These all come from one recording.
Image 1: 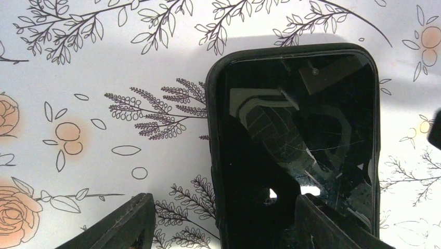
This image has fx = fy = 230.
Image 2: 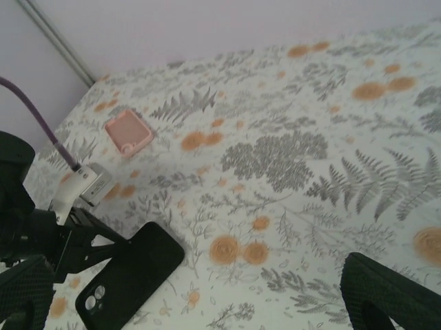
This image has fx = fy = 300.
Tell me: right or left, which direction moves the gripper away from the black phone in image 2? Right
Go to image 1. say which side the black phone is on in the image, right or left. Right
